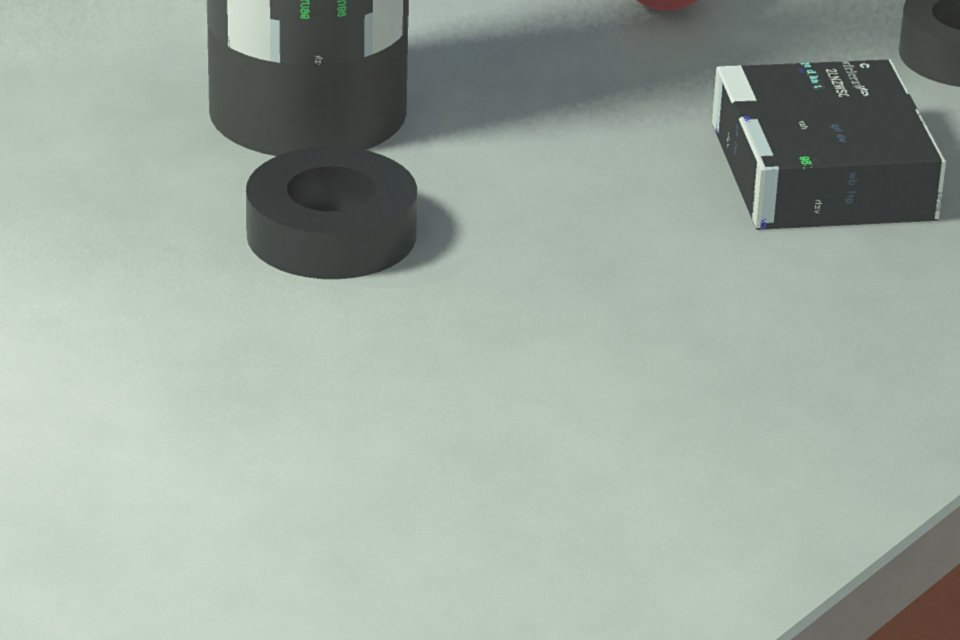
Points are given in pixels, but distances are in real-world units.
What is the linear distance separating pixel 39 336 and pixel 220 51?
15.6cm

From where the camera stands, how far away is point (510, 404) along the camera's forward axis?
1.04 meters

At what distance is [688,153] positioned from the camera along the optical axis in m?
1.18

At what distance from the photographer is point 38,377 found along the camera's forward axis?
1.04 metres

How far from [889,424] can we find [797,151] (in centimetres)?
13.9

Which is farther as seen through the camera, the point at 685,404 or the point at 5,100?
the point at 5,100

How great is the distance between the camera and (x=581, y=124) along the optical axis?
1197 mm

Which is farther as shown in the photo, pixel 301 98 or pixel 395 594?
pixel 301 98

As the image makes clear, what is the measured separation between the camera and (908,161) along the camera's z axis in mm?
1128

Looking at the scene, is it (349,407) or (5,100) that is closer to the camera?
(349,407)

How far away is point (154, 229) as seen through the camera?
1.12m

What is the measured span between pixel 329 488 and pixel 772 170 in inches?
8.92

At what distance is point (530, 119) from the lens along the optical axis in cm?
119.9

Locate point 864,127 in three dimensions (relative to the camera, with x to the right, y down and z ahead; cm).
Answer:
(14.1, -7.1, 114.7)

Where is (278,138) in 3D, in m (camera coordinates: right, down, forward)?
(-0.075, -0.068, 1.165)

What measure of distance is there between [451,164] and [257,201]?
0.10 meters

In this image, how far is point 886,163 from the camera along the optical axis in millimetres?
1126
